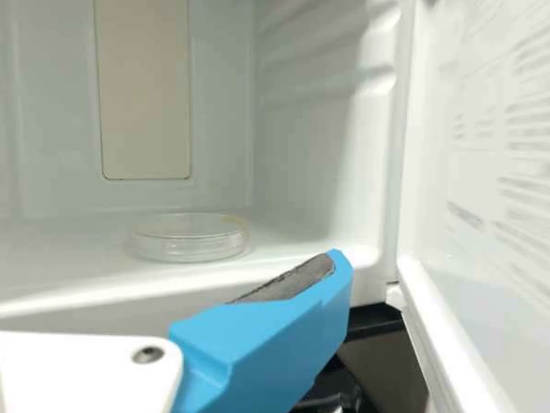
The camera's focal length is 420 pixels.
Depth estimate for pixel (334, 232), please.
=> Roughly 0.376 metres
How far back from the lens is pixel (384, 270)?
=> Roughly 0.321 metres
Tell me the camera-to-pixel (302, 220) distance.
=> Roughly 0.437 metres
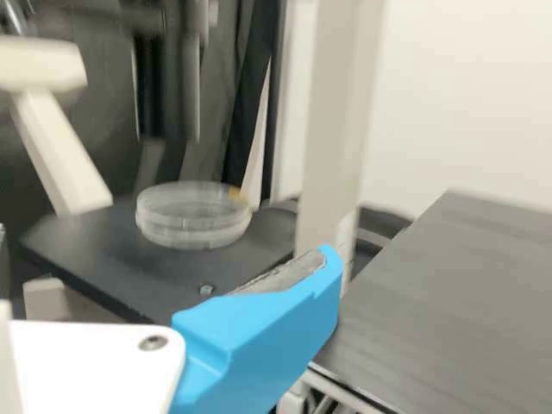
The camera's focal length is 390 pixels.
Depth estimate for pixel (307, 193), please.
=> Roughly 0.232 metres
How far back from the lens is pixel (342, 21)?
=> Roughly 0.199 metres
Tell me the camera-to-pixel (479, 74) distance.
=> Roughly 0.761 metres
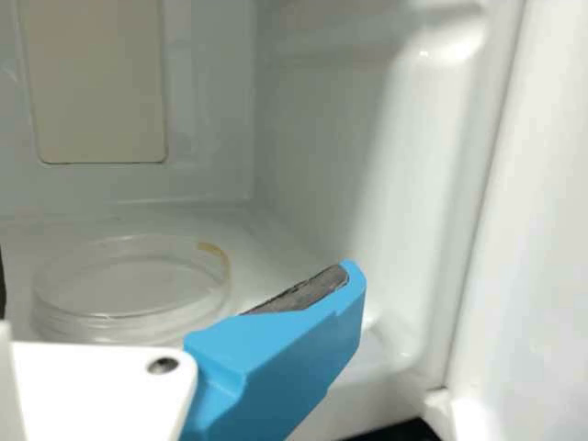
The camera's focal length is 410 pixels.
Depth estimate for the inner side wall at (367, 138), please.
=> Roughly 0.219 metres
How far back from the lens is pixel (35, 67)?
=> Roughly 0.328 metres
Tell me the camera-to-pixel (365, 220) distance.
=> Roughly 0.226 metres
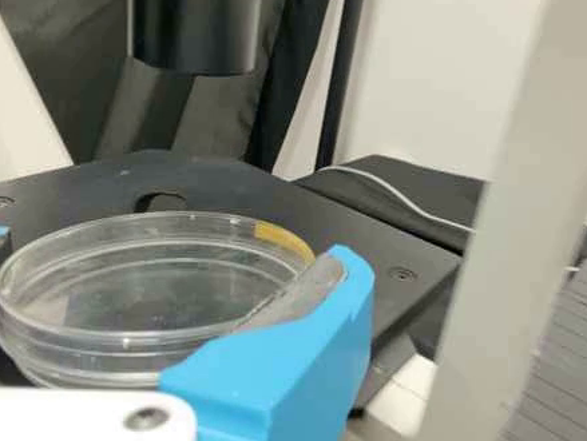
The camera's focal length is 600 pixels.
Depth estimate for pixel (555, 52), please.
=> Roughly 0.144 metres
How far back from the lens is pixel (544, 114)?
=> Roughly 0.149 metres
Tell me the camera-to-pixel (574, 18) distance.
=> Roughly 0.139 metres
